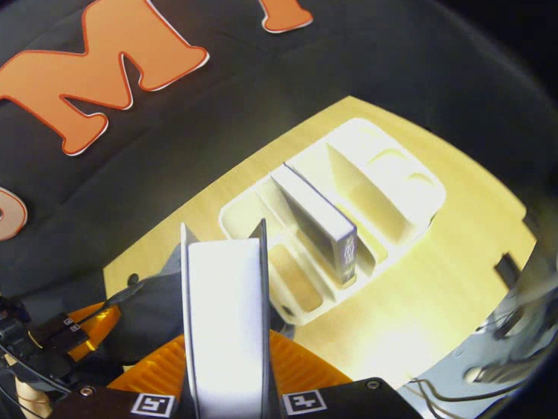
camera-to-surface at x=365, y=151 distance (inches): 16.9
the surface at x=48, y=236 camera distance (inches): 15.7
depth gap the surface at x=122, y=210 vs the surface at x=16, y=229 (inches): 10.2
